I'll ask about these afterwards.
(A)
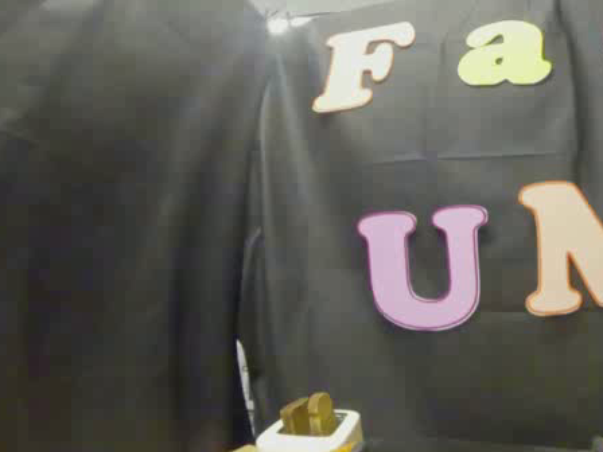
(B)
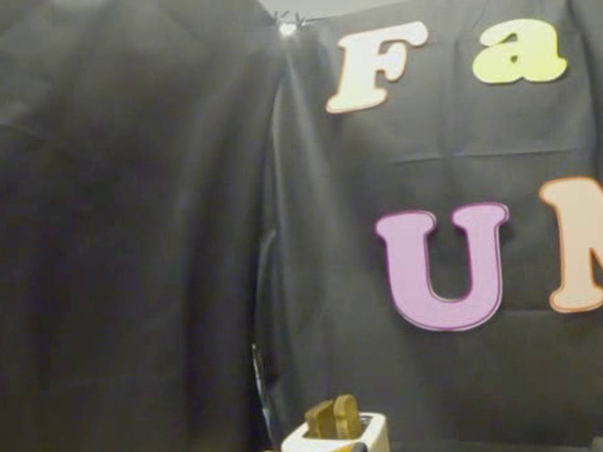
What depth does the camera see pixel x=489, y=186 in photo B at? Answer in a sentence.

The camera is separated from pixel x=489, y=186 in photo B by 87.1 cm.

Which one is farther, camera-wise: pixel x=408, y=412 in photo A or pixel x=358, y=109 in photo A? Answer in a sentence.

Between pixel x=408, y=412 in photo A and pixel x=358, y=109 in photo A, the more distant from the lens is pixel x=358, y=109 in photo A.

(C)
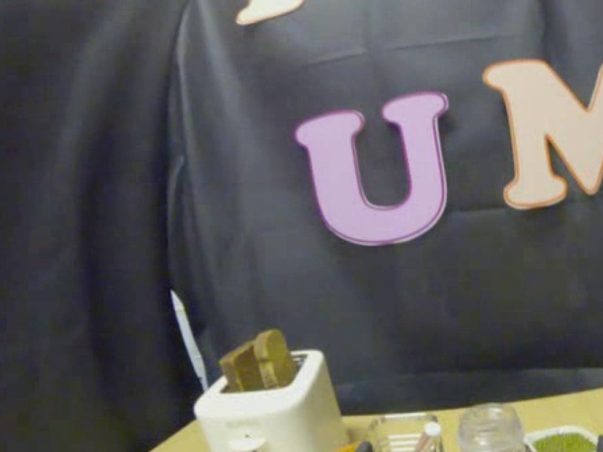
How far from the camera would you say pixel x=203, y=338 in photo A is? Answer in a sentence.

Looking through the camera, pixel x=203, y=338 in photo A is about 90.7 cm away.

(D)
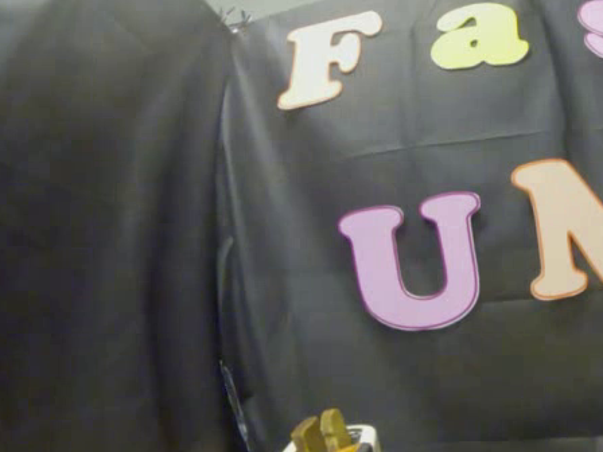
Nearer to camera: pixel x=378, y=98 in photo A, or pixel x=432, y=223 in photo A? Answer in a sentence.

From the camera's viewpoint, the closer of pixel x=378, y=98 in photo A and pixel x=432, y=223 in photo A is pixel x=432, y=223 in photo A.

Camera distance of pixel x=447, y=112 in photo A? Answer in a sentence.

The image puts pixel x=447, y=112 in photo A at a depth of 97.5 cm.

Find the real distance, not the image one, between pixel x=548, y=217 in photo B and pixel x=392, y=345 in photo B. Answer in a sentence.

distance from pixel x=548, y=217 in photo B to pixel x=392, y=345 in photo B is roughly 45.4 cm

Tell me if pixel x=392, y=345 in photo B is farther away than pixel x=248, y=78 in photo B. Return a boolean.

false

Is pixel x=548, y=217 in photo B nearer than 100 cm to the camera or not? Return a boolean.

true

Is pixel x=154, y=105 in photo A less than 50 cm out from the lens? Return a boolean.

false

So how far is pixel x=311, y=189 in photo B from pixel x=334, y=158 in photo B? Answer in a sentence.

Pixel x=311, y=189 in photo B and pixel x=334, y=158 in photo B are 10.7 cm apart.

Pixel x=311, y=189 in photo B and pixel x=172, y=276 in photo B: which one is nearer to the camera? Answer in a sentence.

Between pixel x=311, y=189 in photo B and pixel x=172, y=276 in photo B, the one that comes first in depth is pixel x=172, y=276 in photo B.

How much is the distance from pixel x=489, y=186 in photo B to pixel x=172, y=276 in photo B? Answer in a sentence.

distance from pixel x=489, y=186 in photo B to pixel x=172, y=276 in photo B is roughly 67.5 cm

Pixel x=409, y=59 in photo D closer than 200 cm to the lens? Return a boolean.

true

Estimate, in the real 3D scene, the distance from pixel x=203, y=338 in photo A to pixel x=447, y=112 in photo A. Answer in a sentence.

Measured point to point, pixel x=203, y=338 in photo A and pixel x=447, y=112 in photo A are 79.3 cm apart.

